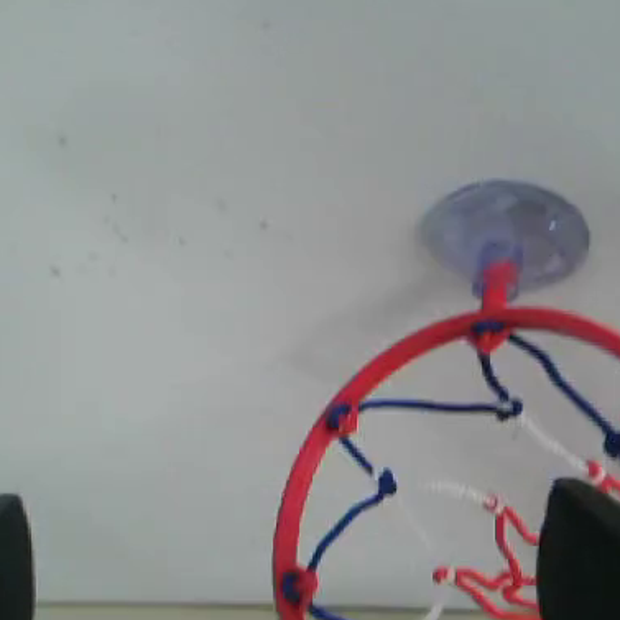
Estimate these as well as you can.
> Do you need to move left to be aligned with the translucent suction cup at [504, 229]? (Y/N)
N.
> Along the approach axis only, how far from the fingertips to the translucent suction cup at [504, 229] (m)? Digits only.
0.101
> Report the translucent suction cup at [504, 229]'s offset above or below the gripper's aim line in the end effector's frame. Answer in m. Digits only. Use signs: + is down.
-0.023
